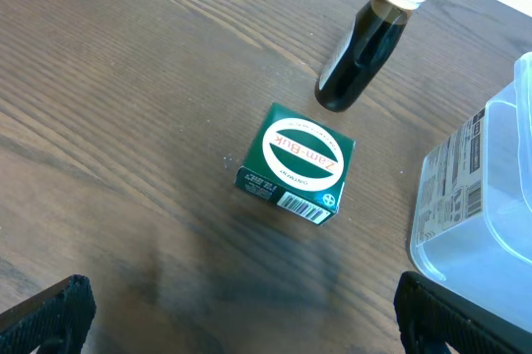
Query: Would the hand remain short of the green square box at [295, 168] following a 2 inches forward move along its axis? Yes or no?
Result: yes
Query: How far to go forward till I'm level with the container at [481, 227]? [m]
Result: The container at [481, 227]: 0.059 meters.
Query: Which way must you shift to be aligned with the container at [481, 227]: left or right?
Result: Looks like right.
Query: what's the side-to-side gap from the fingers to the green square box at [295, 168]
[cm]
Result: 3.7 centimeters to the right, more or less.
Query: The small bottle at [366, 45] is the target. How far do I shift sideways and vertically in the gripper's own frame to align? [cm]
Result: The sideways and vertical offset from the gripper's axis to the small bottle at [366, 45] is 8.9 centimeters to the right and 5.8 centimeters up.
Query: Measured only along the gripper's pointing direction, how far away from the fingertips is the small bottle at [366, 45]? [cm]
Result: Roughly 16.3 centimeters ahead of the tips.
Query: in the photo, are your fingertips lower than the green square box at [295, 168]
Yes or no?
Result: Yes.
